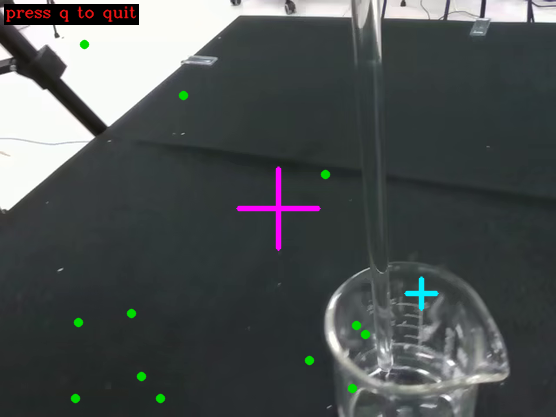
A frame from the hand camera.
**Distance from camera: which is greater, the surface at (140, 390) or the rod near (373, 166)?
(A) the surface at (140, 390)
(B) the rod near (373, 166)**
B

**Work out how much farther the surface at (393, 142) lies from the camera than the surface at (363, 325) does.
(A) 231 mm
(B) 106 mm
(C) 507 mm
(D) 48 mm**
A

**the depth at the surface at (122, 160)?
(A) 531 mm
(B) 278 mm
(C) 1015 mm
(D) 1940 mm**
A

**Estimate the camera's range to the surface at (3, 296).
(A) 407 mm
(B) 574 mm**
A

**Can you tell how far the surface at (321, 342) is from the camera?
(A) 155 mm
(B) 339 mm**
B

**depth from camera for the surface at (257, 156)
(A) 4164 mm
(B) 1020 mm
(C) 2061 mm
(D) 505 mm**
D

